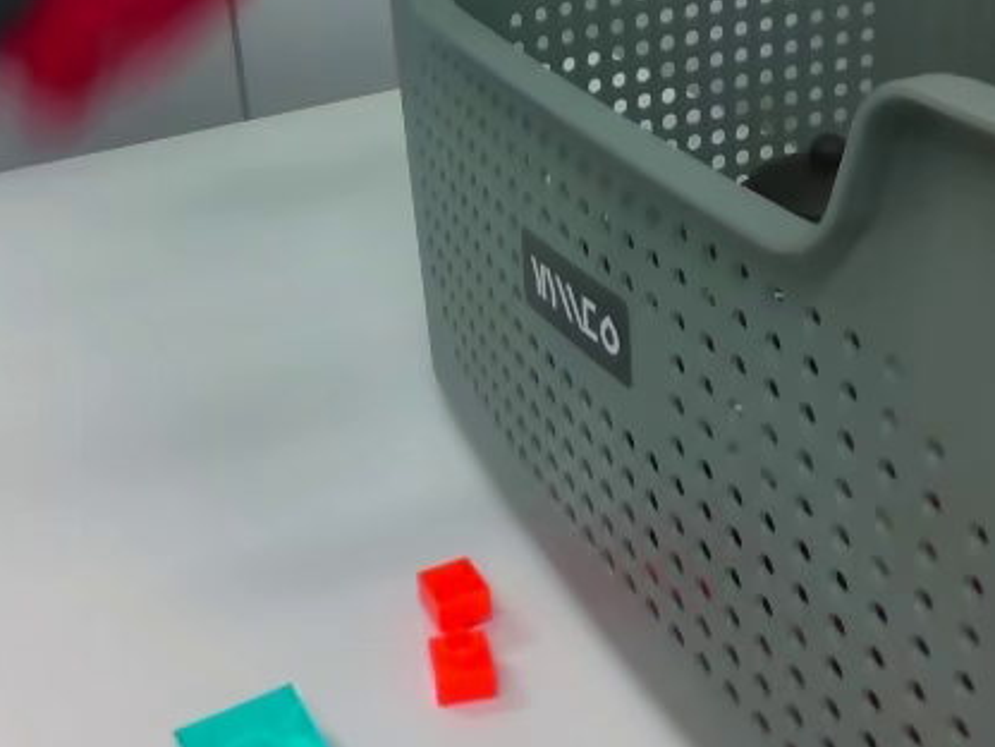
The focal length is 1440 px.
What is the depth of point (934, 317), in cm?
22.4
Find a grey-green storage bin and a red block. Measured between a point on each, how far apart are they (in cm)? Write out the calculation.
Grey-green storage bin: at (859, 456), depth ≈ 25.3 cm
Red block: at (460, 657), depth ≈ 37.4 cm
Gap across the image ≈ 9.9 cm
Depth gap = 37.4 - 25.3 = 12.1 cm
Straight-line distance = sqrt(gap across the image^2 + depth gap^2) = sqrt(9.9^2 + 12.1^2) = 15.6 cm
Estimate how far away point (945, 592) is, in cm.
24.2
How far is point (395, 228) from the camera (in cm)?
62.5
